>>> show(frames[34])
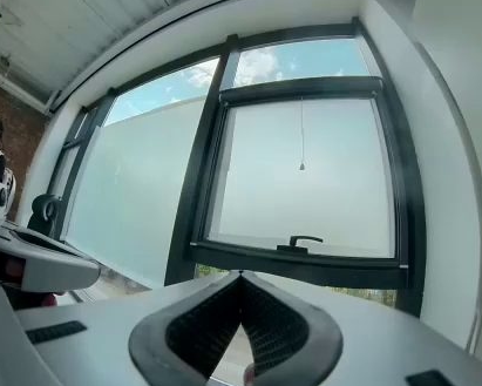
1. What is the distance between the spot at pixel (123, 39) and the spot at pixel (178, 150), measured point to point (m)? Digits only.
1.407
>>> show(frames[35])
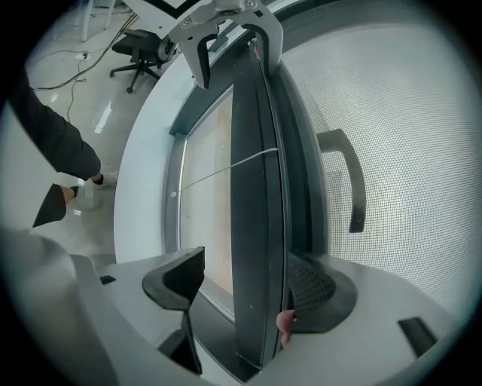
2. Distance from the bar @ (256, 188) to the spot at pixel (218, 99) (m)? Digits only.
0.558
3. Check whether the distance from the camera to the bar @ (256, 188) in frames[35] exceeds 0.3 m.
No.
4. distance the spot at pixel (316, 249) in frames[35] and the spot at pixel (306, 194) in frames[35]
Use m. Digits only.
0.048
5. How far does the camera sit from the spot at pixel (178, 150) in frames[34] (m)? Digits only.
1.013
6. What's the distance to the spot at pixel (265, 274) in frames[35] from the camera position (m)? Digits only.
0.115
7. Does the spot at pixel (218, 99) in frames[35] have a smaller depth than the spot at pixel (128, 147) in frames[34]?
Yes.
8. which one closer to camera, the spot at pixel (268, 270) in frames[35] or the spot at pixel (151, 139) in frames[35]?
spot at pixel (268, 270) in frames[35]
